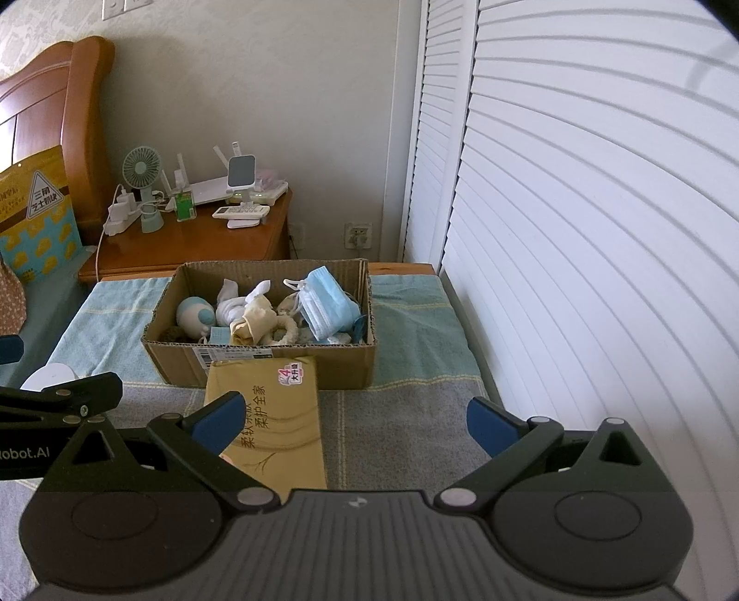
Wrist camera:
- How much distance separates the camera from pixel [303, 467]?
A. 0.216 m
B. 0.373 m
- A
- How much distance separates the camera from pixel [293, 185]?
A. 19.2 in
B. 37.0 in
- B
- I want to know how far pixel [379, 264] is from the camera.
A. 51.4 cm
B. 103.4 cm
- A
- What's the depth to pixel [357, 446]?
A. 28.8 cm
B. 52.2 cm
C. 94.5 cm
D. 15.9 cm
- A
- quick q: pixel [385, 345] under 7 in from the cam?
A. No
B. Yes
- A
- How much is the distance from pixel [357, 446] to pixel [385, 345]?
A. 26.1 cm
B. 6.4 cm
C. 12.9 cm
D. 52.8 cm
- C
